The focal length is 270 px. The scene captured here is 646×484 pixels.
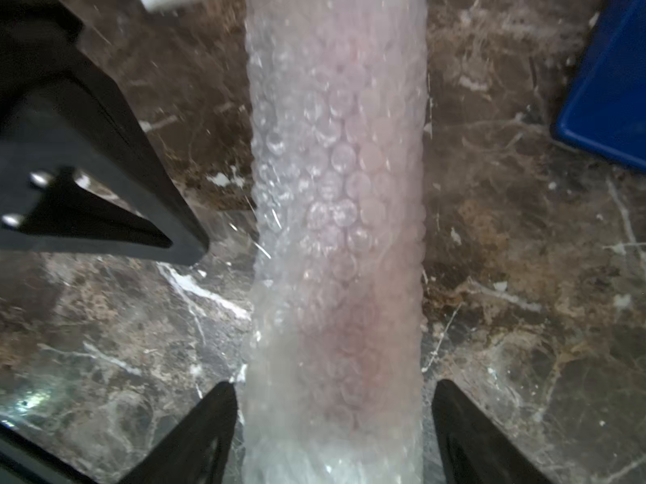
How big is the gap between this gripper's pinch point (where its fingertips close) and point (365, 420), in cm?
2.3

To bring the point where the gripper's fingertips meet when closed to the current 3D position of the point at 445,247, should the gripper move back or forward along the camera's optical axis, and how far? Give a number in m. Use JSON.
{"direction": "forward", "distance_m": 0.058}

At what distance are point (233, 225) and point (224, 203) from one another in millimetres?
14

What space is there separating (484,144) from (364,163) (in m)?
0.090

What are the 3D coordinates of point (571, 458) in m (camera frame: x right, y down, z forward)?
(0.139, 0.113, 0.145)

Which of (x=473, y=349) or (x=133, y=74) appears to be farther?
(x=133, y=74)

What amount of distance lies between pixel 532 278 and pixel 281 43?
6.51 inches

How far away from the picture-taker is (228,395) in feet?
0.298

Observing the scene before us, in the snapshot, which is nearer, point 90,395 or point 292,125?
point 292,125

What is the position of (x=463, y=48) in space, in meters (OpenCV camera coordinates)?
(0.080, -0.102, 0.149)

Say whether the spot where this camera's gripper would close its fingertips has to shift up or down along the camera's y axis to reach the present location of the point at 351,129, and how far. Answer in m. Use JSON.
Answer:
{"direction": "up", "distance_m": 0.090}

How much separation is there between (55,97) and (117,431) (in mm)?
206

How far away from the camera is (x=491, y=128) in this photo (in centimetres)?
14.8

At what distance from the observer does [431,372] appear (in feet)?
0.515

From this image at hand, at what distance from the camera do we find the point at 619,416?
140 millimetres

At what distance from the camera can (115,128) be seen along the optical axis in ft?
0.349

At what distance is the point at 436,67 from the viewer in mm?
152

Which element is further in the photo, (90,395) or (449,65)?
(90,395)

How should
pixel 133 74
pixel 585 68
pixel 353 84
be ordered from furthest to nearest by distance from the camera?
pixel 133 74 > pixel 585 68 > pixel 353 84

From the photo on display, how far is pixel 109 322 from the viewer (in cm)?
19.4

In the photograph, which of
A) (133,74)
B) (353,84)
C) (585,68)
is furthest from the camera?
(133,74)

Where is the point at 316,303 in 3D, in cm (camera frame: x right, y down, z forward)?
(-0.2, 2.2, 10.8)

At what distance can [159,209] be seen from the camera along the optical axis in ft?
0.387

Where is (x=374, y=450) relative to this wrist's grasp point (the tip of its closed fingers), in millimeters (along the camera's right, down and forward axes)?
(16, 27, 12)

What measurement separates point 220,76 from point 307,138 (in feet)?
0.358

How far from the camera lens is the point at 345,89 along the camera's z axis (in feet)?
0.334
